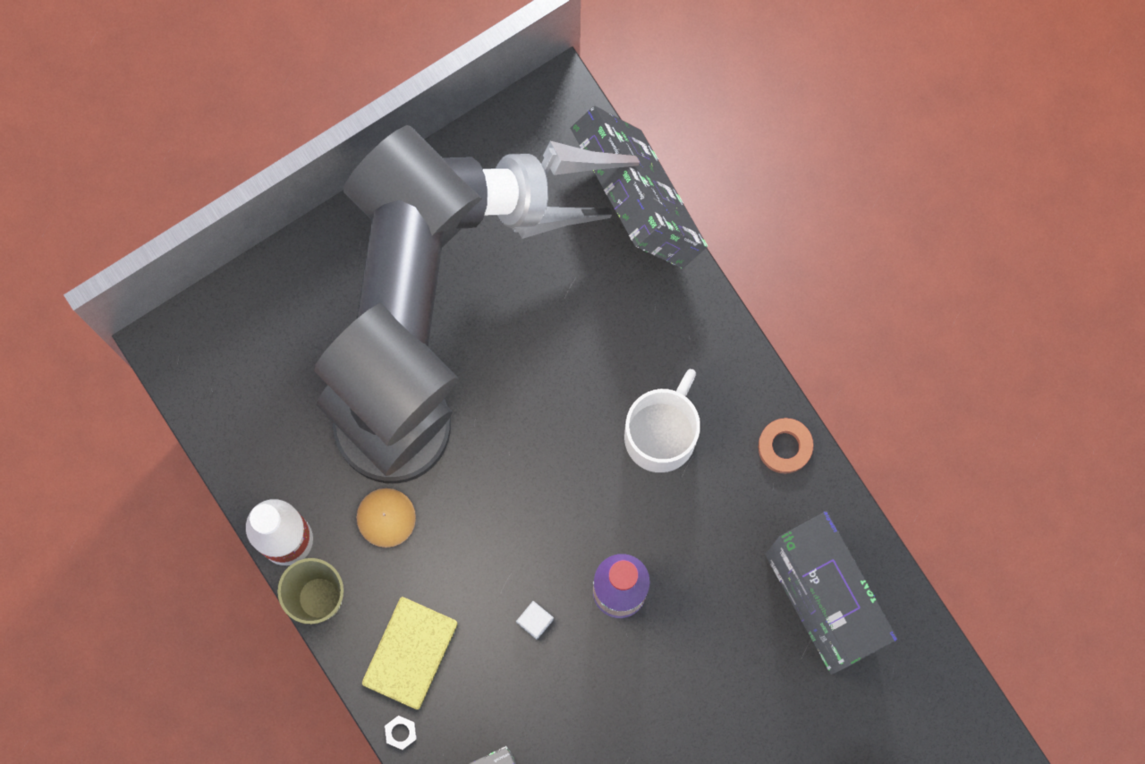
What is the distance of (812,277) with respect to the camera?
407.8 cm

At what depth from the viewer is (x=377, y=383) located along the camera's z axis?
2.83 m

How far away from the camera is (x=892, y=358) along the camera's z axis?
4061 mm

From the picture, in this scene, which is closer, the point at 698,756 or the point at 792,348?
the point at 698,756

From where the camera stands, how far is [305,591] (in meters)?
3.15

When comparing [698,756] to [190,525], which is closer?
[698,756]

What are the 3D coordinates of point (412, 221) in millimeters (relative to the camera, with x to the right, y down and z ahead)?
(-166, -167, 2916)

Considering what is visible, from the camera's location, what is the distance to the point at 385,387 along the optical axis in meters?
2.82

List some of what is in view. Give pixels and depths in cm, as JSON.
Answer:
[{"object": "box", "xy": [829, 593], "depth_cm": 293.3}]

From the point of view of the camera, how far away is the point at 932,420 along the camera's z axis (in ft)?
13.28

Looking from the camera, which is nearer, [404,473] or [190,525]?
[404,473]

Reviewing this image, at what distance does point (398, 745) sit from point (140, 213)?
4.113 feet

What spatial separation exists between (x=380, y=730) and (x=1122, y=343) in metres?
1.45

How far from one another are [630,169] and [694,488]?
372 millimetres

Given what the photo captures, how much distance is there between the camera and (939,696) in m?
3.14

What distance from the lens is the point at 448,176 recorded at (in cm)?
294.5

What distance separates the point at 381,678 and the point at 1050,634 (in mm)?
1261

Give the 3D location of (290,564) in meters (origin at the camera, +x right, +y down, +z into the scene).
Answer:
(-0.317, 0.206, 3.154)
